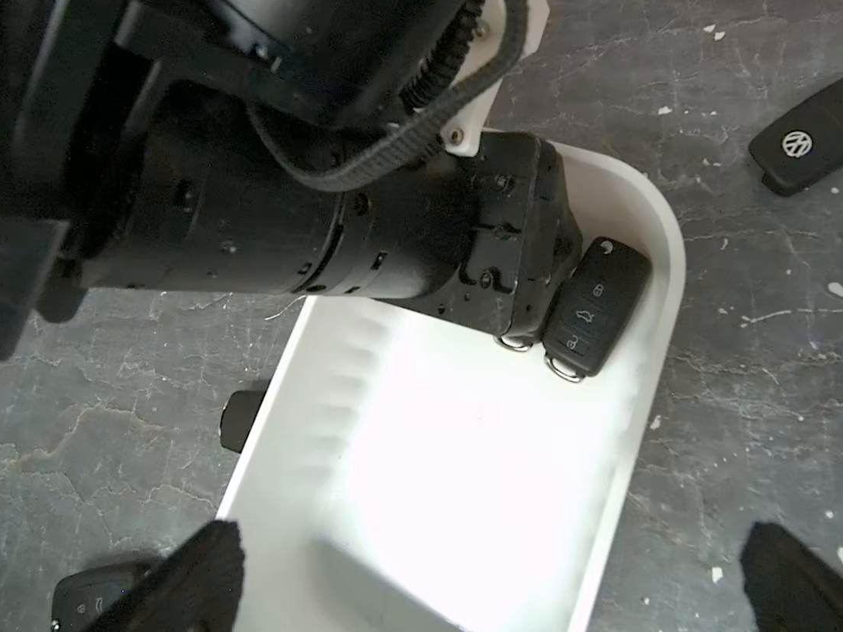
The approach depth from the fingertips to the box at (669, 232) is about 12.6 cm.
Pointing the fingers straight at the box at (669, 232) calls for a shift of 6.6 cm right and 0.1 cm up.
